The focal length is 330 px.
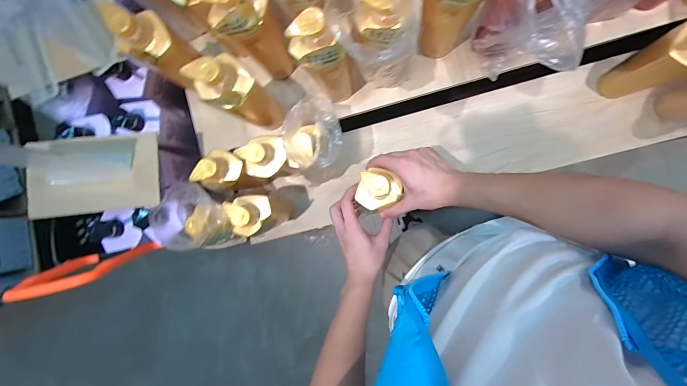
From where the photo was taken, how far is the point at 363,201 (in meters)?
0.570

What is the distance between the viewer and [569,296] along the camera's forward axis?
280 millimetres

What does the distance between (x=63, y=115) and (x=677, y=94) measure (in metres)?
1.203

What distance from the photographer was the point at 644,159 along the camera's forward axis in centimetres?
129.2

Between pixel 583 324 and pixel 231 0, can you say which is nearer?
pixel 583 324

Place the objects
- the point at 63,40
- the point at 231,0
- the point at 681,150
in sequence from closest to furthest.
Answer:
the point at 231,0 < the point at 63,40 < the point at 681,150

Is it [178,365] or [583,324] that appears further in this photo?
[178,365]

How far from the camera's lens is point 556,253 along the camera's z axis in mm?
353

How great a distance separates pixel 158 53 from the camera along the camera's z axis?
1.579 ft

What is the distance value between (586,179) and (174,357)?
6.370 feet

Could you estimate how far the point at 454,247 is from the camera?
19.64 inches

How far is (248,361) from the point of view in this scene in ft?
5.476

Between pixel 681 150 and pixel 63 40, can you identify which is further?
pixel 681 150

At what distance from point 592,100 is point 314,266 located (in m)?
1.151

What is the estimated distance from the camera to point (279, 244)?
144.8cm

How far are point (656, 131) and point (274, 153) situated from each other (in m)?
0.786

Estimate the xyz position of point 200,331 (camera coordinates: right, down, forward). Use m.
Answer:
(-0.727, 0.706, 1.697)

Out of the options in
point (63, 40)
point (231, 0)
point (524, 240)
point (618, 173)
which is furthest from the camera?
point (618, 173)

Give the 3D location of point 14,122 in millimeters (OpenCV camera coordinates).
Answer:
(-1703, -365, 1730)

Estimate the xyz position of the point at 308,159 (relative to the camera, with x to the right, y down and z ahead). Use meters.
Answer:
(-0.057, -0.054, 0.538)

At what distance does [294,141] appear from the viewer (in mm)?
533

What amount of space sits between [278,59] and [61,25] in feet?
1.192

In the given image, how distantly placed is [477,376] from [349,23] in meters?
0.420
